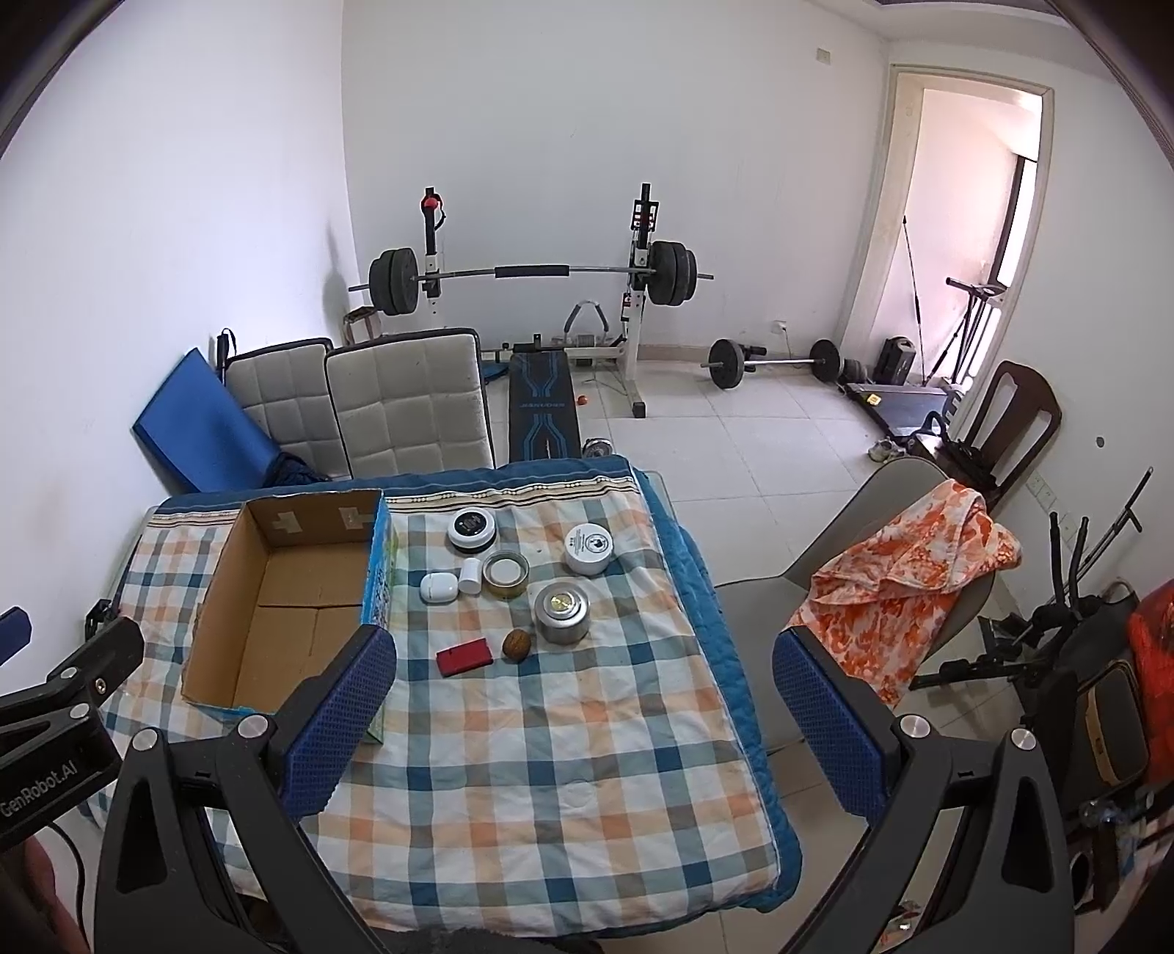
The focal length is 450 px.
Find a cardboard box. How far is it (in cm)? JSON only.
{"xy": [283, 601], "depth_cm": 58.3}
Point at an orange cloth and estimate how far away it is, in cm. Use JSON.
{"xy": [878, 604], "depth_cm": 80.0}
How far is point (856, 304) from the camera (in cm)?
243.4
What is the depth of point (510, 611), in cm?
61.3
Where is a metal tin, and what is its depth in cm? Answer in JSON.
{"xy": [560, 607], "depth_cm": 57.0}
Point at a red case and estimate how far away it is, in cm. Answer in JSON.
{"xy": [475, 654], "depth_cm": 55.6}
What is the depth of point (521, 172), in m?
1.84
